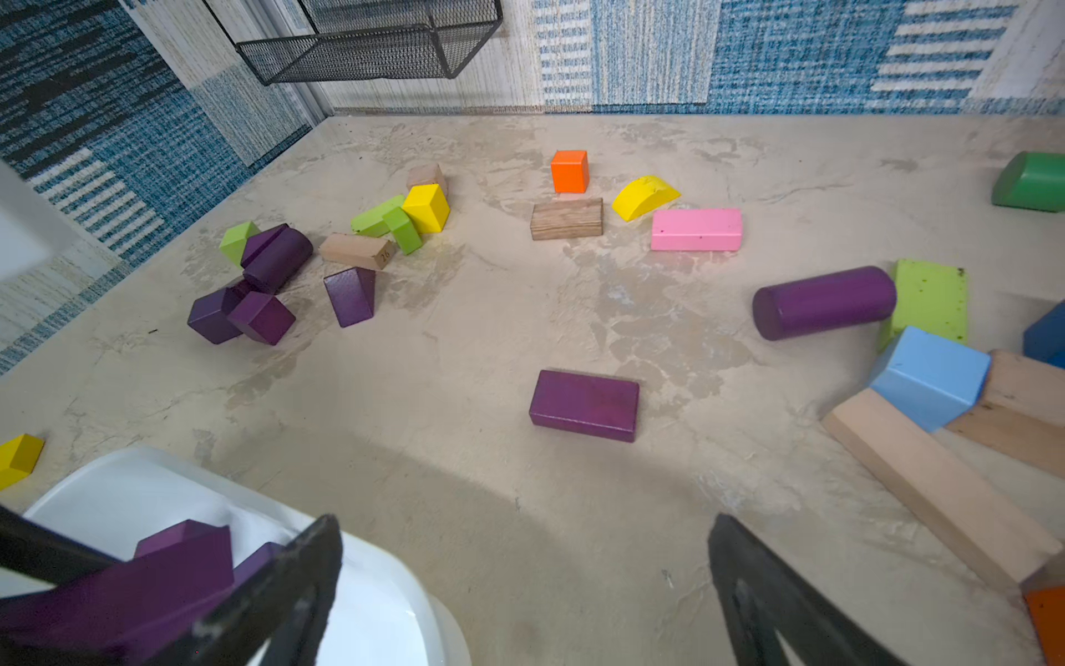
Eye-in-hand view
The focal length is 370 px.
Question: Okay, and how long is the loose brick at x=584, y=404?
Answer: Taking its longest dimension, the loose brick at x=584, y=404 measures about 2.3 inches.

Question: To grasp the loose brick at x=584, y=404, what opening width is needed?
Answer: Width-wise, the loose brick at x=584, y=404 comes in at 1.3 inches.

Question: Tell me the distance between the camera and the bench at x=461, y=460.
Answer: The distance between the lens and the bench at x=461, y=460 is 8.8 inches.

